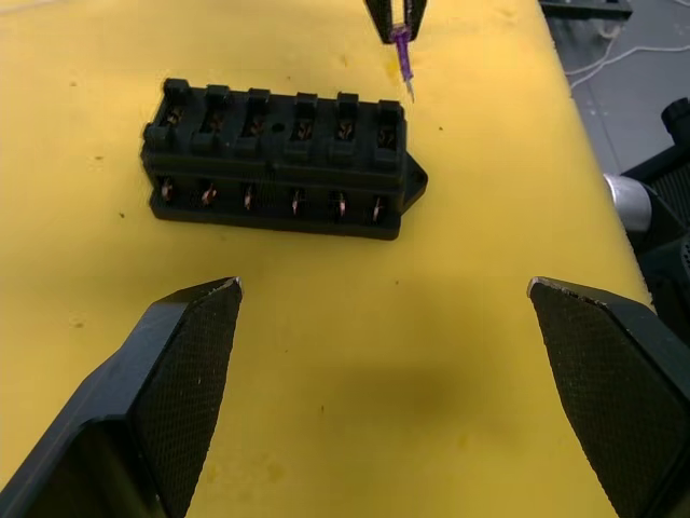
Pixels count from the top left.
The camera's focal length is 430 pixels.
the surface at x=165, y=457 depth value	6 cm.
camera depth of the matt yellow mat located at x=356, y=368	12 cm.
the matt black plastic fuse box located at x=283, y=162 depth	14 cm.
